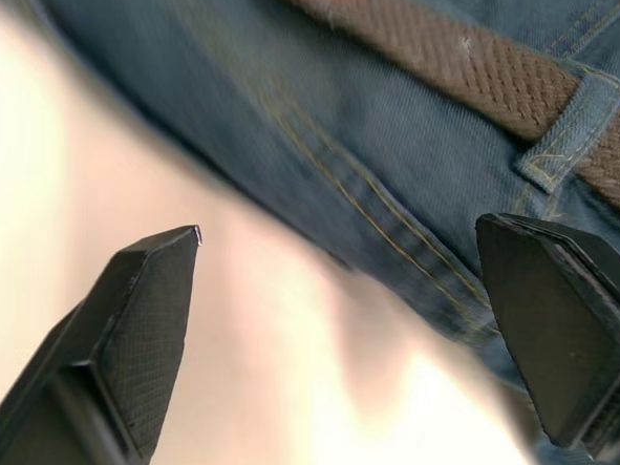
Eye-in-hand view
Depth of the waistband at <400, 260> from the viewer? approx. 12.6 cm
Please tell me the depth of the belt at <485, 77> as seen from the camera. approx. 12.2 cm
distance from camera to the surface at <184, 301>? approx. 9.3 cm
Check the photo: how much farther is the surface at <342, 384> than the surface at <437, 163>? approx. 4.6 cm
